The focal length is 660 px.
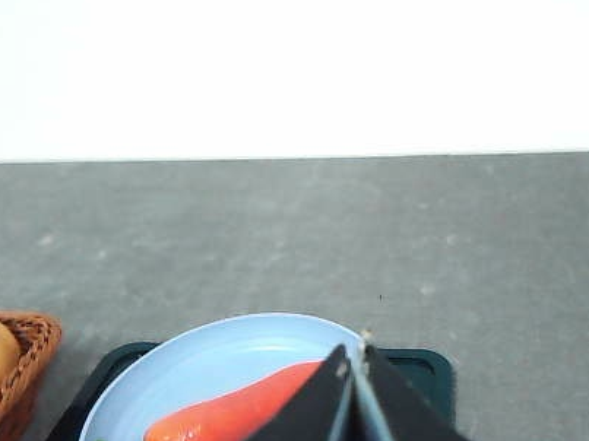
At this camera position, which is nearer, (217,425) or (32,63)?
(217,425)

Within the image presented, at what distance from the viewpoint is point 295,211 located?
70.0cm

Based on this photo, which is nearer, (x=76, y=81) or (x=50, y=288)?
(x=50, y=288)

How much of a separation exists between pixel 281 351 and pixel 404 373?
9.1 cm

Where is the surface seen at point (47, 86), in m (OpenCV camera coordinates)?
(-0.304, -0.165, 0.855)

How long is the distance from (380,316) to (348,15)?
36.1cm

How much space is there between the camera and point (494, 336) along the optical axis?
1.592 feet

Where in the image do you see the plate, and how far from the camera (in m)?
(196,376), 0.477 m

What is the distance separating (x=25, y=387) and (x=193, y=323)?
0.154 meters

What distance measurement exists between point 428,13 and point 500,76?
4.14 inches

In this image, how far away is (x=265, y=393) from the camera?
424mm

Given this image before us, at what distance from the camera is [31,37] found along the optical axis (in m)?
0.825

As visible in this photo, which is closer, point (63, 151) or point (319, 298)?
point (319, 298)

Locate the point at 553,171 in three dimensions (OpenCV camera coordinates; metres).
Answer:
(0.280, -0.053, 0.696)

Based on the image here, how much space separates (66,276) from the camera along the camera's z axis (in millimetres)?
651

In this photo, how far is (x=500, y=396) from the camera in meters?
0.432

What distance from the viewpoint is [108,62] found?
0.819 metres

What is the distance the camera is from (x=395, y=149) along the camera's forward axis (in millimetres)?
789
